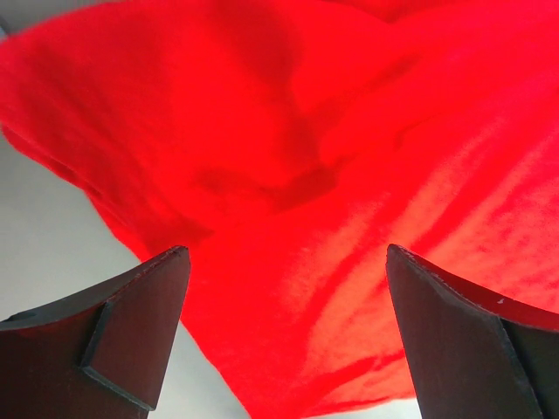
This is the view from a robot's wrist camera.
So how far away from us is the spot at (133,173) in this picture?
16.8 cm from the camera.
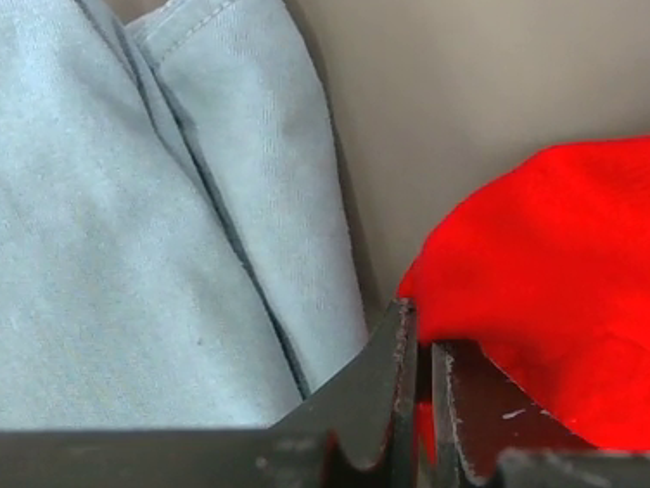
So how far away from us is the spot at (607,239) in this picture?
12.8 cm from the camera.
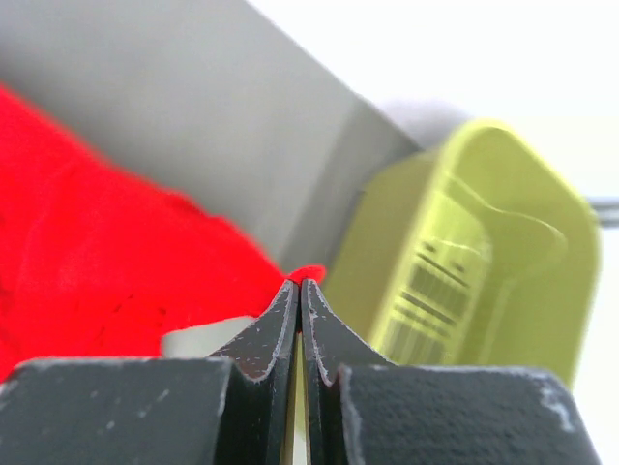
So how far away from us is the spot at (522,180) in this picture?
44.3 cm from the camera.
